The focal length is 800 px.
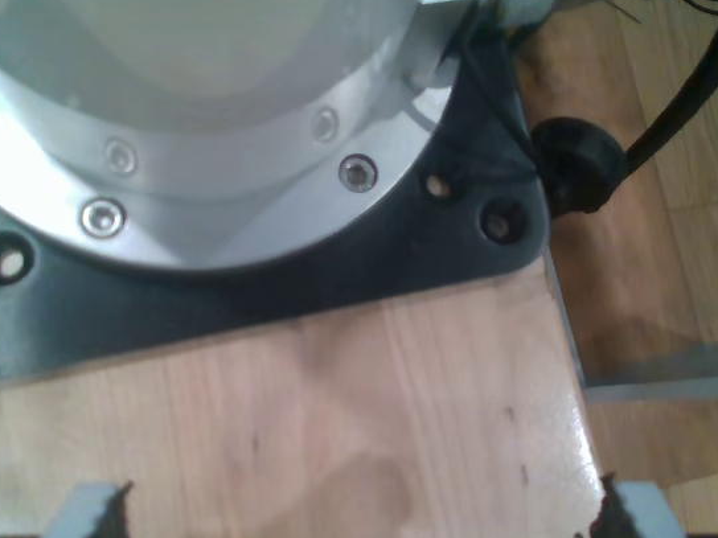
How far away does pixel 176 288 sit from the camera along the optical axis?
18.3cm

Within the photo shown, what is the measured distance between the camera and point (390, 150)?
18.2 centimetres

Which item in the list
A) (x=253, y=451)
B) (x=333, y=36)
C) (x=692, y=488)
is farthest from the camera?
(x=692, y=488)

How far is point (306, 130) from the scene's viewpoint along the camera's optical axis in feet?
0.558

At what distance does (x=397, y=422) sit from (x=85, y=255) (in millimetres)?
79

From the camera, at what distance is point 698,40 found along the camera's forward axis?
3.986 ft

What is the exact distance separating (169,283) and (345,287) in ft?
0.130

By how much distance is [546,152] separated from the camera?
198 mm

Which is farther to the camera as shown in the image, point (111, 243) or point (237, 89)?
point (111, 243)

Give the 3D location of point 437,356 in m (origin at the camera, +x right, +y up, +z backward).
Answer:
(0.019, -0.021, -0.193)

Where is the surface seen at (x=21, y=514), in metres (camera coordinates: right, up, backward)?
(-0.071, -0.052, -0.174)

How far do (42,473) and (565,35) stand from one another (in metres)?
1.147

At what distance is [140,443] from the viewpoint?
0.591 ft

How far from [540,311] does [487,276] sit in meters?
0.017

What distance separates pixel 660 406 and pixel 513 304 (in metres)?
0.943

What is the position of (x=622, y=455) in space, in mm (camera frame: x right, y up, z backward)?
(341, -242, -1038)

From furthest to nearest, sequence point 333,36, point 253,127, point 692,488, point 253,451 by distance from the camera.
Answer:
1. point 692,488
2. point 253,451
3. point 253,127
4. point 333,36

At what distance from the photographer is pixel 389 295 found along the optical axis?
18.9 cm

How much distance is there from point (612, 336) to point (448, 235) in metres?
0.962

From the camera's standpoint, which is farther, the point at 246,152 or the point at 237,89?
the point at 246,152

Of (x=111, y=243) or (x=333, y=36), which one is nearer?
(x=333, y=36)

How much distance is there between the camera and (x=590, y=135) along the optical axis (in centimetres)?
19.7

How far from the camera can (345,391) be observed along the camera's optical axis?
0.188 meters
